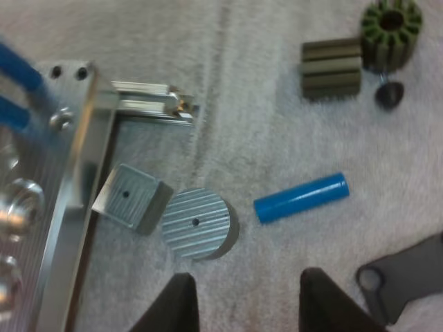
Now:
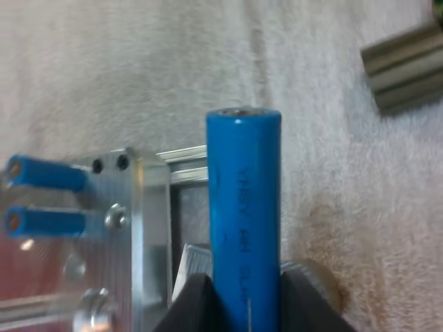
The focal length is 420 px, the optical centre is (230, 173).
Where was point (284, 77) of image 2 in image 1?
[237, 51]
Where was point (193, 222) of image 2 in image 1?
[127, 149]
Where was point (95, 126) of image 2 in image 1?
[54, 47]
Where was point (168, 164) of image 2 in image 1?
[118, 93]
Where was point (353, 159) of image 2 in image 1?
[273, 127]
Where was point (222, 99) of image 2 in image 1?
[181, 55]
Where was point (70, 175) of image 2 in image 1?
[30, 71]
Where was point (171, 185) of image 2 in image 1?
[116, 111]
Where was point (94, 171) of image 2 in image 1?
[51, 76]
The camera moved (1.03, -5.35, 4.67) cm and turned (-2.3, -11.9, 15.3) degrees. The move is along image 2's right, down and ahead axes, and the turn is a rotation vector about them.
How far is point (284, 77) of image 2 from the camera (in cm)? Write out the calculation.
In image 1: (237, 51)
Lens distortion: small
Corrected for the turn = (237, 51) rotated by (2.3, 11.9, -15.3) degrees = (289, 21)
Parallax in y = 21 - 77 = -56 px
Pixels from centre = 21 - 173 = -152 px
Depth = (focal length · move down - pixels from centre · move ahead) / parallax = (420 · (-5.35) - (-152) · 4.67) / (-56) = (-2247 - (-709.84)) / (-56) = -1537.16 / (-56) = 27.4 cm
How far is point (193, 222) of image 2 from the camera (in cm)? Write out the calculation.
In image 1: (127, 149)
Lens distortion: small
Corrected for the turn = (127, 149) rotated by (2.3, 11.9, -15.3) degrees = (210, 149)
Parallax in y = 149 - 222 = -73 px
Pixels from centre = 149 - 173 = -24 px
Depth = (focal length · move down - pixels from centre · move ahead) / parallax = (420 · (-5.35) - (-24) · 4.67) / (-73) = (-2247 - (-112.08)) / (-73) = -2134.92 / (-73) = 29.2 cm
